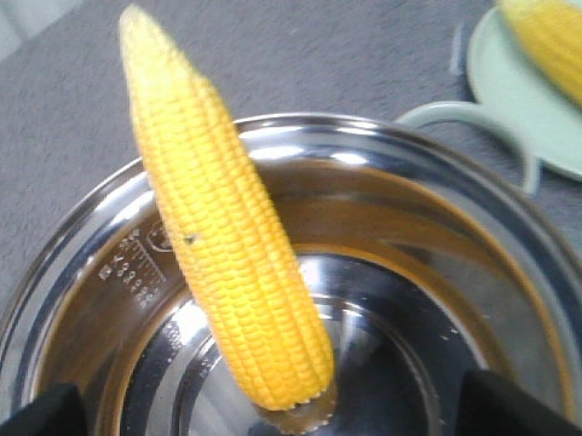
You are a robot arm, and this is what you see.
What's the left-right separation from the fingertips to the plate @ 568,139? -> right 20.0 cm
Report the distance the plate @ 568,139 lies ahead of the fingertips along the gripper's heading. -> about 29.5 cm
